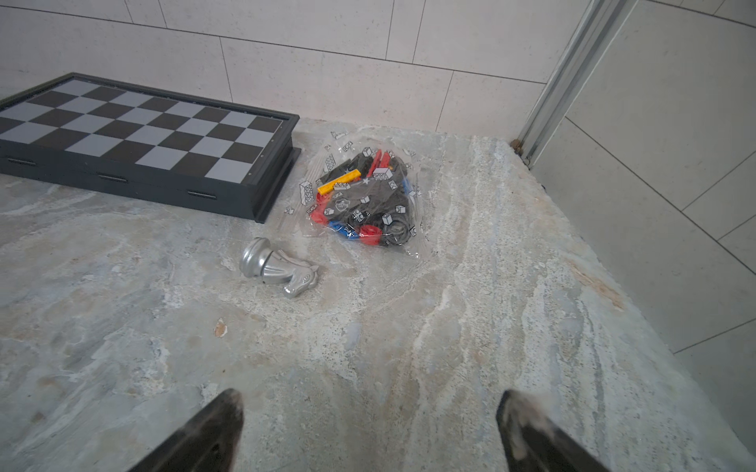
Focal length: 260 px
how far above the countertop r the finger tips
2.7 inches
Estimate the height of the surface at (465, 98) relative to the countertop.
1.5 inches
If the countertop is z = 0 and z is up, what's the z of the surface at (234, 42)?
2.5 inches
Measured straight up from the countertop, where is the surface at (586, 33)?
5.1 inches
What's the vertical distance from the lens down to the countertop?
6.8 inches
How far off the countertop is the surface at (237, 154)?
1.5 inches
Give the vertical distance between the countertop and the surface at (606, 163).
1.4 inches
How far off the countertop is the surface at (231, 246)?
0.0 inches
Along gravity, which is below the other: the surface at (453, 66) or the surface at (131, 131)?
the surface at (131, 131)
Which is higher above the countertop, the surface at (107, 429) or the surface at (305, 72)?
the surface at (305, 72)
